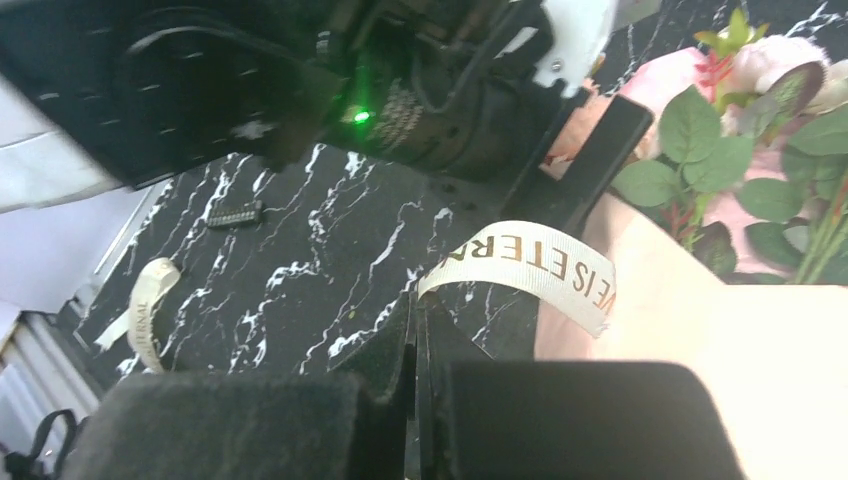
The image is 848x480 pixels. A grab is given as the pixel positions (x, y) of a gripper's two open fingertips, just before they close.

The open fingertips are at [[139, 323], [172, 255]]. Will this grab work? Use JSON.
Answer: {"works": false, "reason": "finger_hits_object"}

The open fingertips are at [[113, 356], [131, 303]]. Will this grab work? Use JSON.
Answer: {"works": false, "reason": "misses"}

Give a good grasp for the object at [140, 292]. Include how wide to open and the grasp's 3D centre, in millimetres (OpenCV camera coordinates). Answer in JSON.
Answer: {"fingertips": [[125, 310], [161, 317]], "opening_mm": 68, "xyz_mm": [-330, 82, 503]}

